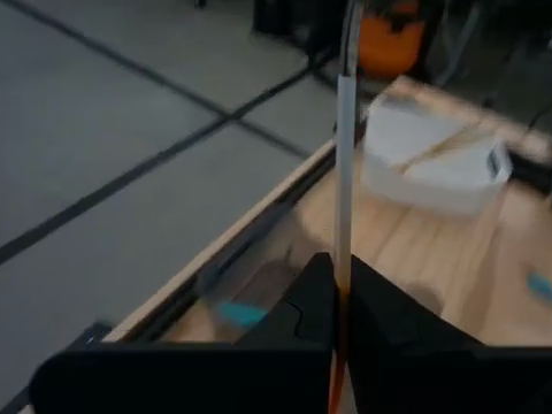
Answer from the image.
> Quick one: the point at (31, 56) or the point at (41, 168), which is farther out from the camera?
the point at (31, 56)
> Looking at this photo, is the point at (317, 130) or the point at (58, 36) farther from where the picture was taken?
the point at (58, 36)
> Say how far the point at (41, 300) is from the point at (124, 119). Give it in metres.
around 1.05 m
